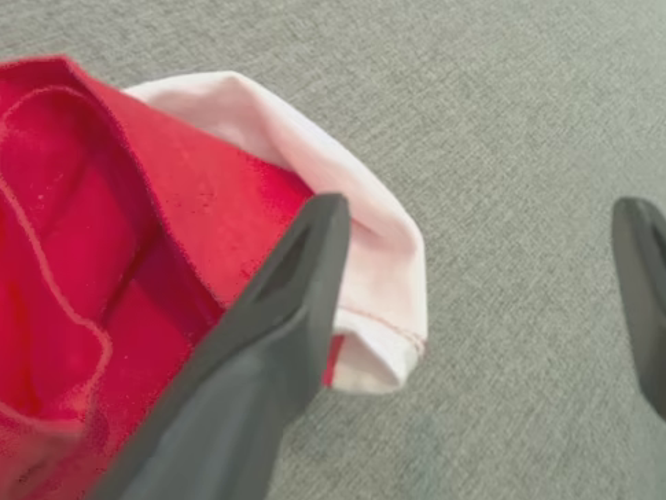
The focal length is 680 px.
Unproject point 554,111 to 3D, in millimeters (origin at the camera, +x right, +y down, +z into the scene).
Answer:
(89, -55, 255)

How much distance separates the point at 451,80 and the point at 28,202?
0.158 m

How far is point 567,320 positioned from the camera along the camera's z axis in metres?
0.211

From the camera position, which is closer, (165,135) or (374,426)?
(165,135)

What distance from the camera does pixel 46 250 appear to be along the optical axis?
12.0cm

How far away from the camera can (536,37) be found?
0.275 meters

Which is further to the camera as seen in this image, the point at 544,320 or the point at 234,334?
the point at 544,320

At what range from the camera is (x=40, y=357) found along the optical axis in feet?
0.393

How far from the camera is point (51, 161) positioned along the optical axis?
0.121 metres

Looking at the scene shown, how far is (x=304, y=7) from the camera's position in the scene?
0.220 m

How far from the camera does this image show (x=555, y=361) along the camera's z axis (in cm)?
20.2

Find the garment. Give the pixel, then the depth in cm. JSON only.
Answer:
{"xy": [21, 261], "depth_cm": 11.6}

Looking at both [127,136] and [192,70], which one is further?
[192,70]

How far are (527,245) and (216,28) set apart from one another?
11.8 centimetres

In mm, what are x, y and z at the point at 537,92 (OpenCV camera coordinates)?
(82, -63, 255)

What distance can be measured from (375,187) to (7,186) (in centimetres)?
6.7

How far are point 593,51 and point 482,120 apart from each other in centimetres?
10.3

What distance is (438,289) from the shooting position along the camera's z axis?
191mm
